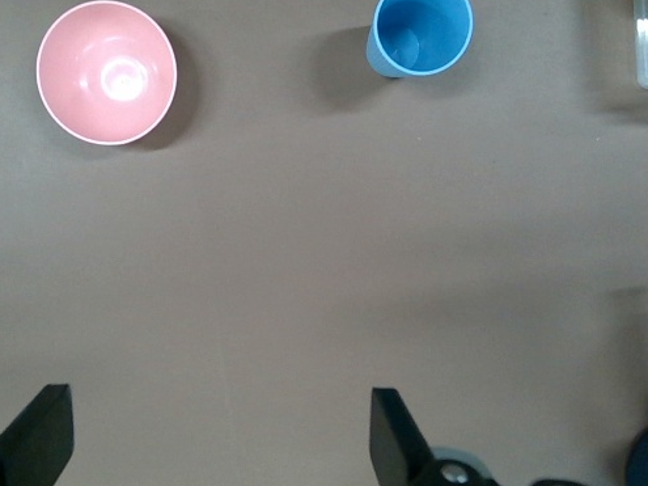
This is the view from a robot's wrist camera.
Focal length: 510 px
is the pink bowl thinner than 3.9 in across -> No.
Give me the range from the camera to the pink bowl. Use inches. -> 20.6 in or so.
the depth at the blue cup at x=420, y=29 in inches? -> Roughly 19.7 in.
